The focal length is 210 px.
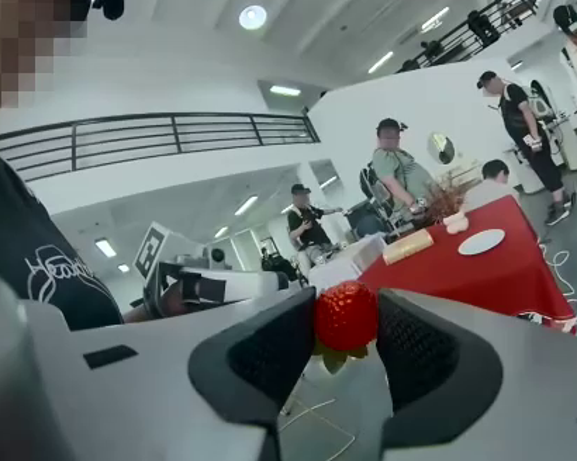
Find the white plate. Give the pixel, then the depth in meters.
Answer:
[482,242], 0.485 meters

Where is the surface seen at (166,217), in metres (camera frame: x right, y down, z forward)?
(-2.159, -0.173, 3.738)

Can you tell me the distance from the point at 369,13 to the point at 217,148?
5352 millimetres

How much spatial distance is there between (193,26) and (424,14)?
594.9cm

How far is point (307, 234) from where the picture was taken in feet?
8.75

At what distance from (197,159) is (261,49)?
3.80 metres

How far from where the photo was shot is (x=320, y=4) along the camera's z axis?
3408mm

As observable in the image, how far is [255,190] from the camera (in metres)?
4.50

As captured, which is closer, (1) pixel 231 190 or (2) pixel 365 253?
(2) pixel 365 253

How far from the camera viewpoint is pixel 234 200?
177.23 inches

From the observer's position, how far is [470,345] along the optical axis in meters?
0.05

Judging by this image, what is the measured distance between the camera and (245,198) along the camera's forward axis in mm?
4714

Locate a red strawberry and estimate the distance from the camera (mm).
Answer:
(345, 315), 107 mm

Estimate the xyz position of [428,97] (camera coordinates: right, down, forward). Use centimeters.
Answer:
(226.9, -221.1, 257.6)

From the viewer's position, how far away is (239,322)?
79 millimetres

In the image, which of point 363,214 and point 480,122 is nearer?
point 480,122

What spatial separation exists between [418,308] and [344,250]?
2352 millimetres

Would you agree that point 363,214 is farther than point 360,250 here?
Yes

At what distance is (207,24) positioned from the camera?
11.553ft
